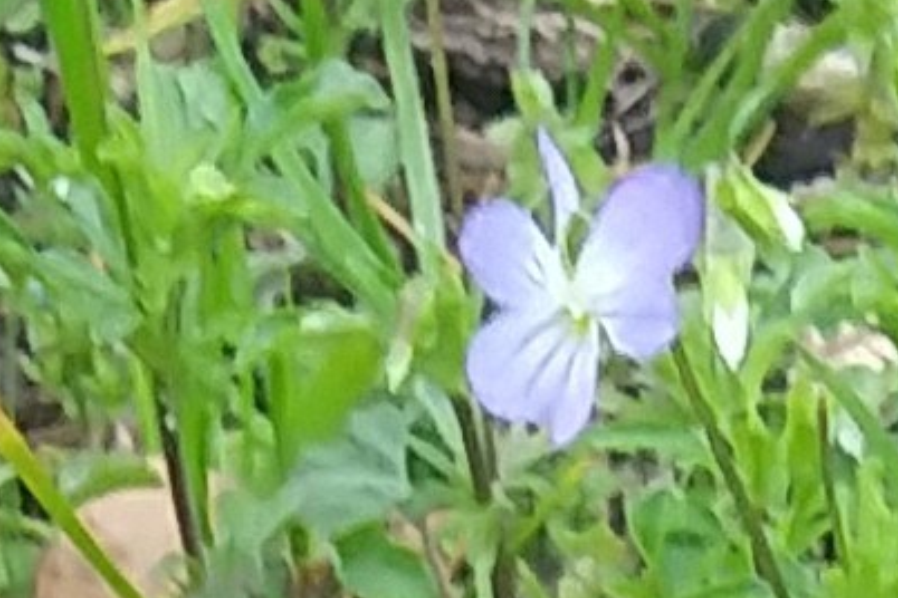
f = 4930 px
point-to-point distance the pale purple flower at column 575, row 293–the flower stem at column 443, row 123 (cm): 3.3
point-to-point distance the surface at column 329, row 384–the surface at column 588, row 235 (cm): 2.1
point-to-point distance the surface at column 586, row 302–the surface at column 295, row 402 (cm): 2.4
